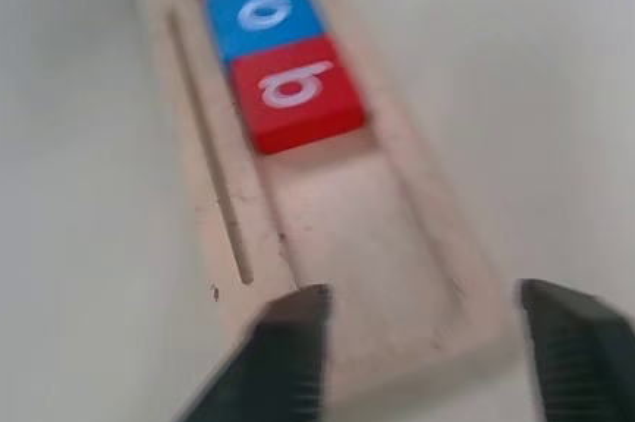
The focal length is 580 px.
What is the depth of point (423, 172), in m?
0.161
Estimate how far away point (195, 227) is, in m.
0.162
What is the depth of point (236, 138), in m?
0.163
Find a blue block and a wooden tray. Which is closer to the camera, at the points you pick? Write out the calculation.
Blue block: at (261, 16), depth ≈ 17.8 cm
Wooden tray: at (355, 211), depth ≈ 15.6 cm
Compare the depths: 15.6 < 17.8
Answer: wooden tray
